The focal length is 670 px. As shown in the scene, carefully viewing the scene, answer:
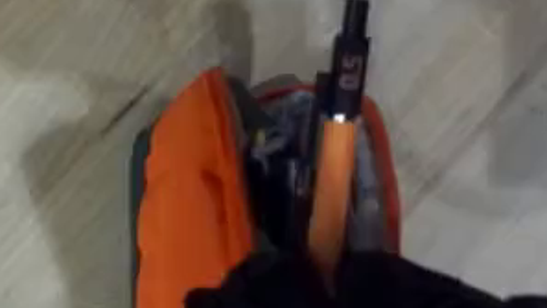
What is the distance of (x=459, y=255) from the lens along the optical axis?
348 mm

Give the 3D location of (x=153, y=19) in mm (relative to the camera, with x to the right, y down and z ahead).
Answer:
(-53, -59, 295)

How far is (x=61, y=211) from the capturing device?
0.28 meters

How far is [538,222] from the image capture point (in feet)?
1.19

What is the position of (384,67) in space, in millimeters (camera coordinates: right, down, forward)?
(50, -40, 332)

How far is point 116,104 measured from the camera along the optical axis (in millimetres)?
290

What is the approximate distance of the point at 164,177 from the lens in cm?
24.1

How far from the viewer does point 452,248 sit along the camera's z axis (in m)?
0.35

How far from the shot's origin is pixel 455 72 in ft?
1.13

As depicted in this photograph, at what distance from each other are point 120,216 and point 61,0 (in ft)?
0.31

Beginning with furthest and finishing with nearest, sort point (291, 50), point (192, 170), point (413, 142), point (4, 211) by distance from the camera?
point (413, 142)
point (291, 50)
point (4, 211)
point (192, 170)

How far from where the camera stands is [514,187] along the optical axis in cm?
35.8

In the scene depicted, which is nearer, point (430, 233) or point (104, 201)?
point (104, 201)

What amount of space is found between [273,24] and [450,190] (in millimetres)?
120

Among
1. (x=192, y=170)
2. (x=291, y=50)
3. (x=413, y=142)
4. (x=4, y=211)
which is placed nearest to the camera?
(x=192, y=170)

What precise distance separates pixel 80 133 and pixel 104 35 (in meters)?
0.04

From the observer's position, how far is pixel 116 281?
11.43 inches

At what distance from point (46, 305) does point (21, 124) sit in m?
0.08

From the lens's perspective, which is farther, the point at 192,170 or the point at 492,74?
the point at 492,74

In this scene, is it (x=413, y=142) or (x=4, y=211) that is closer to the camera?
(x=4, y=211)

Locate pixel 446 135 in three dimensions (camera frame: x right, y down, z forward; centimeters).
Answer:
(8.2, -0.8, 34.4)

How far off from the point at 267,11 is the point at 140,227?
4.61 inches

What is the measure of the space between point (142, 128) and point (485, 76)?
0.558 ft
